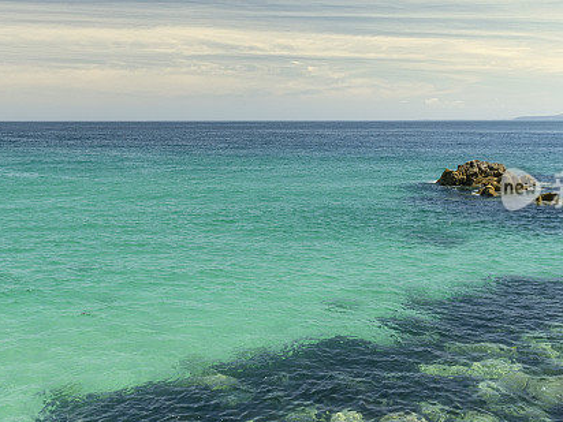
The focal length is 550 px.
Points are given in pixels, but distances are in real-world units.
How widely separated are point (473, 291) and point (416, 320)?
18.1 feet

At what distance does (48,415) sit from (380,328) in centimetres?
1365

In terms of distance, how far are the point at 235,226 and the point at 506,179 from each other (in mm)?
38172

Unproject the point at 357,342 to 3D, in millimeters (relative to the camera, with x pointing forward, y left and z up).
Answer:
(22726, -3054, -5335)

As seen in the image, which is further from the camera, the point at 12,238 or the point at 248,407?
the point at 12,238

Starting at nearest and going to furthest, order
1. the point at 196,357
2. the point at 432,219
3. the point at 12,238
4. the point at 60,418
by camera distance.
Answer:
the point at 60,418
the point at 196,357
the point at 12,238
the point at 432,219

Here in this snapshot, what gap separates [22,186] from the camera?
68.1 meters

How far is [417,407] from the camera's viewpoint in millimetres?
17423

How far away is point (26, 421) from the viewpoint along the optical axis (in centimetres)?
1677

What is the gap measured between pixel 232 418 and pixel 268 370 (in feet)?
11.5

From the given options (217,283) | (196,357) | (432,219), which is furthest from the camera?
(432,219)

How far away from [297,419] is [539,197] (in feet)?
161

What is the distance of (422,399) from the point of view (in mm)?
17950

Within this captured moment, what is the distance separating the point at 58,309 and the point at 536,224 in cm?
3770

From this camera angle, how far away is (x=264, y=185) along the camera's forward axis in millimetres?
73324

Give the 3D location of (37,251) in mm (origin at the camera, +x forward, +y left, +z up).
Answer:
(36386, 16500, -2769)

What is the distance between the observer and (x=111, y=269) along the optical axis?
32790 millimetres

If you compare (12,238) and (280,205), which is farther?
(280,205)

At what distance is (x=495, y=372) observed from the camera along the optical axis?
19.6 meters

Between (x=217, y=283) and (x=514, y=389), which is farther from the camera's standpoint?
(x=217, y=283)

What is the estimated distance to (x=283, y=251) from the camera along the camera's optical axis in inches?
1481

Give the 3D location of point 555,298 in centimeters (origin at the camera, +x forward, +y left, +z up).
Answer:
(2775, -1341, -427)

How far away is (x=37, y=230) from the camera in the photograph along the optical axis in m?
43.0
